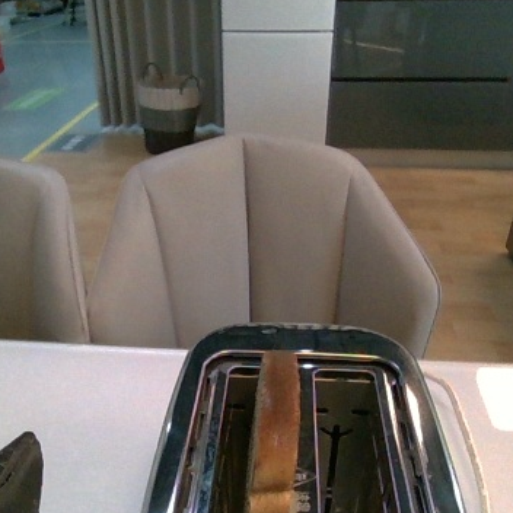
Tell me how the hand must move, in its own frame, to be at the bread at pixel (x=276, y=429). 1.3 centimetres right, 11.1 centimetres down, 14.0 centimetres forward.
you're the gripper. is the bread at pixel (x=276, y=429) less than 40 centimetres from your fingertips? Yes.
